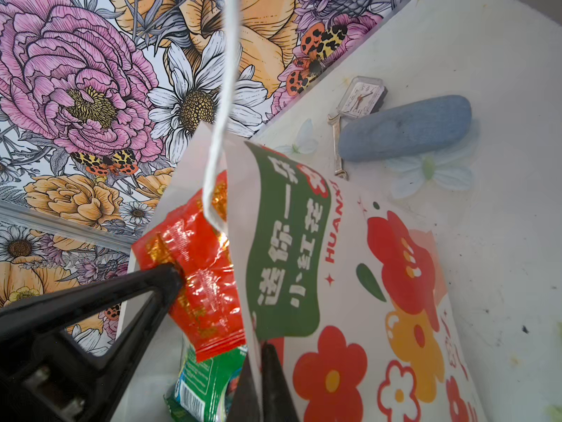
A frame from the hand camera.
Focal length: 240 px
Depth check: which is nearer the camera, point (239, 50) or point (305, 335)? Tell me briefly.

Going with point (305, 335).

Verify: point (248, 282) has smaller depth from the camera than point (381, 91).

yes

Do you think point (54, 402) or point (208, 36) is closer to the camera? Answer in a sentence.

Point (54, 402) is nearer.

What's the as-the-crow-flies distance from point (54, 402) to point (381, 91)? Answer in mm. Tell me briefly.

About 452 mm apart.

Are the camera and point (278, 244) more than 40 mm apart?

yes

